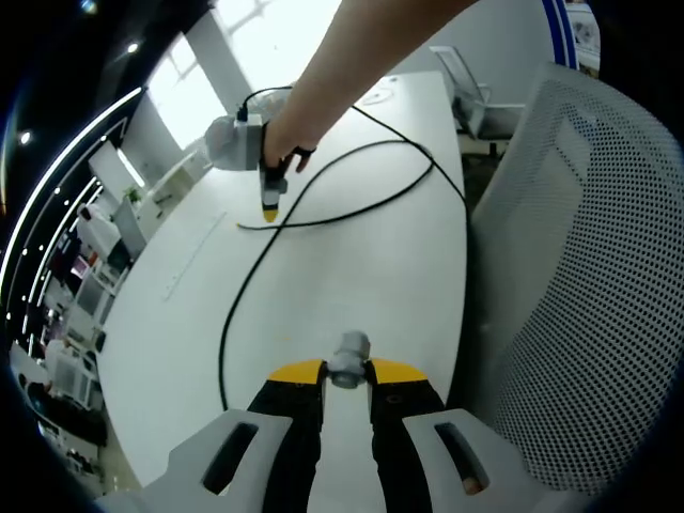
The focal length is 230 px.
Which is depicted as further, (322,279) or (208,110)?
(208,110)

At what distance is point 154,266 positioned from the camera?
552 mm

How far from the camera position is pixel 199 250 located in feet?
1.555

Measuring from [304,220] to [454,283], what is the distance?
0.890 ft

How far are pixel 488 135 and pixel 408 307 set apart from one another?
4.096 ft

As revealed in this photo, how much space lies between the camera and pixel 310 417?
2.37 inches

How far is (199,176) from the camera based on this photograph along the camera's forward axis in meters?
2.470

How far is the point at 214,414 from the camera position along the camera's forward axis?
0.207 metres

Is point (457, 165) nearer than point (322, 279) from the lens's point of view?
No

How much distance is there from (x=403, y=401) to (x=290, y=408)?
4.0cm

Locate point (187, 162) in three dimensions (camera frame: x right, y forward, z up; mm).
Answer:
(-2188, 2287, 1331)

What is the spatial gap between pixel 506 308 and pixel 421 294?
0.094 meters

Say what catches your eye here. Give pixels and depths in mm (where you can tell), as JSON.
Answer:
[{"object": "small grey cable gland", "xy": [348, 355]}, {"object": "white table", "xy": [353, 277], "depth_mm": 282}]

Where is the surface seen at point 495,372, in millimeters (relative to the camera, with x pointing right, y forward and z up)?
(134, 157, -102)

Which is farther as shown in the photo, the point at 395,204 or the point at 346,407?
the point at 395,204

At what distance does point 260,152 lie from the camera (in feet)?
0.836

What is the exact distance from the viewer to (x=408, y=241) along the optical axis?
290 millimetres

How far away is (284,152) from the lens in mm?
257
